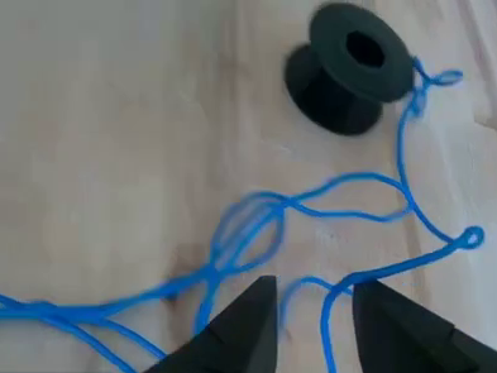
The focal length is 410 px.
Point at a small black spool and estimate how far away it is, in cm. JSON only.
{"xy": [349, 70], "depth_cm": 20.8}
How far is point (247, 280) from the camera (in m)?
0.176
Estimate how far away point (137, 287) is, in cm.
15.7
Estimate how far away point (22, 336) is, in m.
0.136
